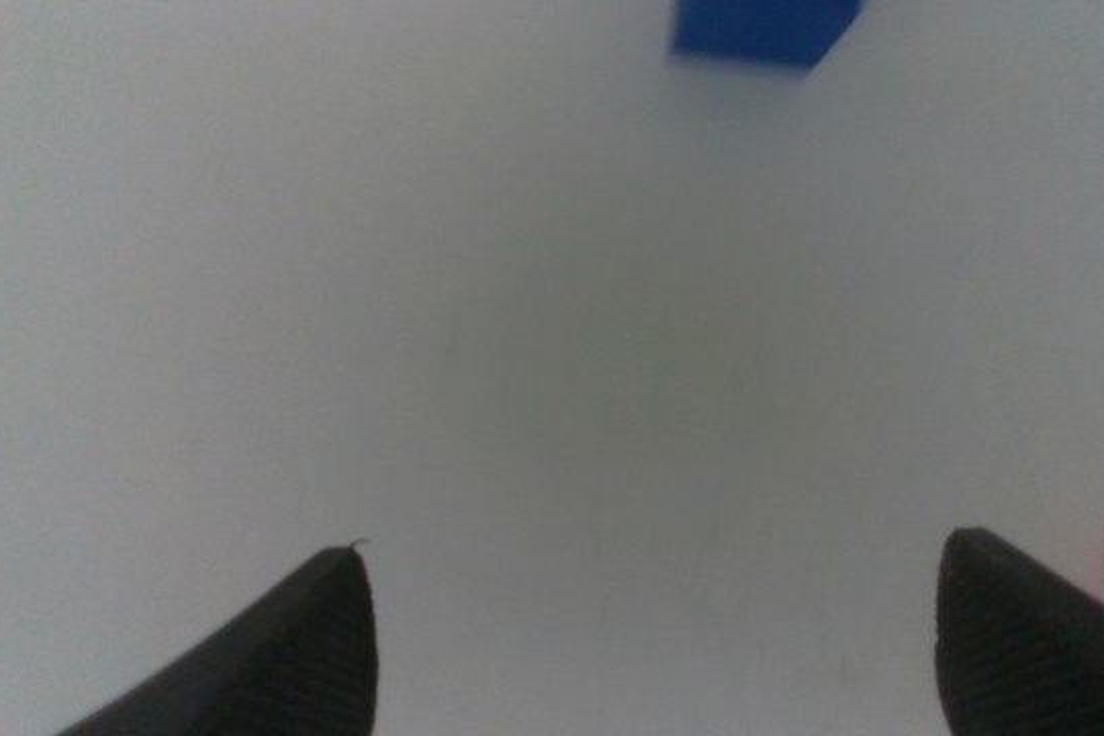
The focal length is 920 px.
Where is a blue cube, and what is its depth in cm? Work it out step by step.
Position in the image: (773, 31)
Opposite edges: (675, 34), (841, 34)
Size in pixels = 841 − 675 = 166 px
True size ≈ 5.6 cm
Distance = focal length × true size / size in pixels = 920 × 5.6 / 166 = 31.0 cm
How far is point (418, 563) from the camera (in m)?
0.309
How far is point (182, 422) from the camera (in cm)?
30.5
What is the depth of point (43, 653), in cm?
30.2
